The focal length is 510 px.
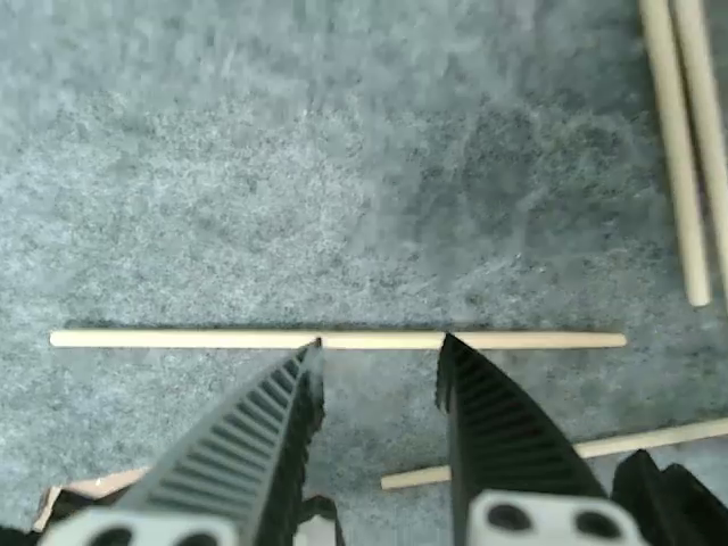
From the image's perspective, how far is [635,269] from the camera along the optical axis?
16.8 cm

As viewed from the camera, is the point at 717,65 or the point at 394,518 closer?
the point at 717,65

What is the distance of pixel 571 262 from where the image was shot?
16.7 cm

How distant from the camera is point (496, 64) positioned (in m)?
0.14

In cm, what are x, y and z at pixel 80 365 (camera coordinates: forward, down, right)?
(18.6, 3.3, -10.2)

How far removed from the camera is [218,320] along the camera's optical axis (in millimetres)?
177

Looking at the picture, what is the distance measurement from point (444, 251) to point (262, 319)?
2.59 inches

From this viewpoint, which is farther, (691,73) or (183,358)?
(183,358)

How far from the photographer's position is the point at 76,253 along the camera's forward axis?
0.17m

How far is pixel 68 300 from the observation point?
17.3 centimetres

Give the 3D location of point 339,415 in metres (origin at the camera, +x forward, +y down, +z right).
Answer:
(0.198, 0.054, -0.009)

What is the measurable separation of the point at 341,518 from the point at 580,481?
16.7 cm

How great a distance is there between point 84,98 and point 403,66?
0.09 metres

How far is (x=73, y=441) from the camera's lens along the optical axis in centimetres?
20.4

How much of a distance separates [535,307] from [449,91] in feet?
0.26

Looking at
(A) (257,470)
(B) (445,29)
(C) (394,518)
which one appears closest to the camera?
(A) (257,470)

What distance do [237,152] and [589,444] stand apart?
173mm

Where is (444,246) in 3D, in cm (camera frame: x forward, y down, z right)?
(16.4, -0.9, 2.6)

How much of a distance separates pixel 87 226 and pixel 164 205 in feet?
0.09

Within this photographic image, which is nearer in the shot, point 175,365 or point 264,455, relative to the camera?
point 264,455

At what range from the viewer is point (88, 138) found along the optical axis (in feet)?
0.48

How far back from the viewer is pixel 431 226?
160 mm

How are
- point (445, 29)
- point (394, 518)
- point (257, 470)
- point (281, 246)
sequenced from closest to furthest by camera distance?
point (257, 470) < point (445, 29) < point (281, 246) < point (394, 518)
